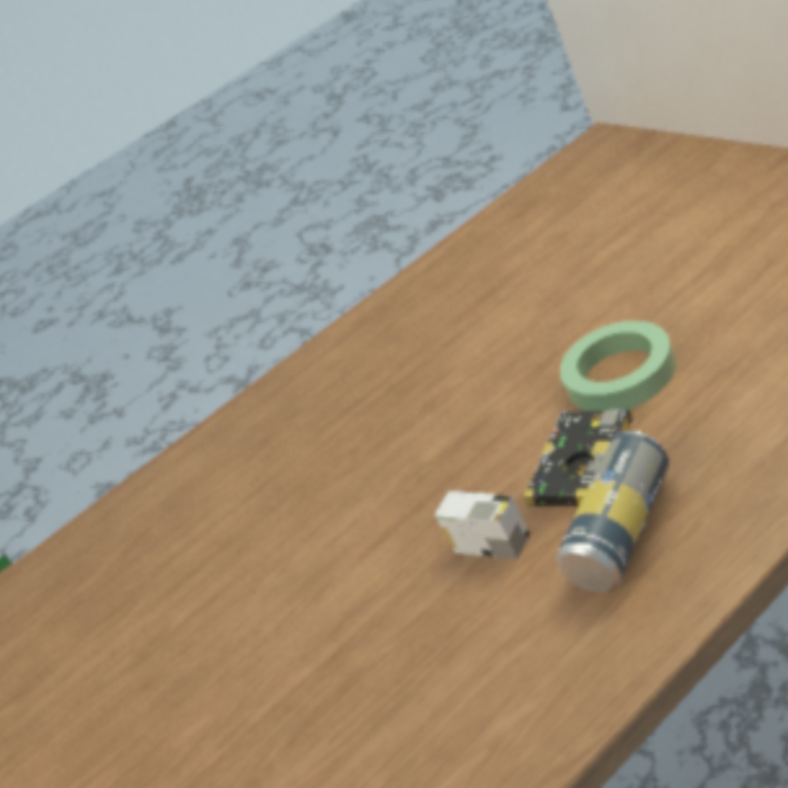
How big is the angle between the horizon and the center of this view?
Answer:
~32°
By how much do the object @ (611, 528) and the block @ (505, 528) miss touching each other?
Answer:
~58mm
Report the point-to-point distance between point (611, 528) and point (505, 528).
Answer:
~103mm
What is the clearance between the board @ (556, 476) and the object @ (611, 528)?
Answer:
~8mm
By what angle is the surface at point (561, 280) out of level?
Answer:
~0°
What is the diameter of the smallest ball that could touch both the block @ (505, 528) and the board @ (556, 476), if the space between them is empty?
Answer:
~31mm
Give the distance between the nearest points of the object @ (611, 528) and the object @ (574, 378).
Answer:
~85mm
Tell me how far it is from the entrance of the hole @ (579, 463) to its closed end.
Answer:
~8mm
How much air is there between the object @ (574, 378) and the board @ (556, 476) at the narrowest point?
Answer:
~9mm
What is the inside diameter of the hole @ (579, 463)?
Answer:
~30mm
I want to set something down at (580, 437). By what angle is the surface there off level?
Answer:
~0°
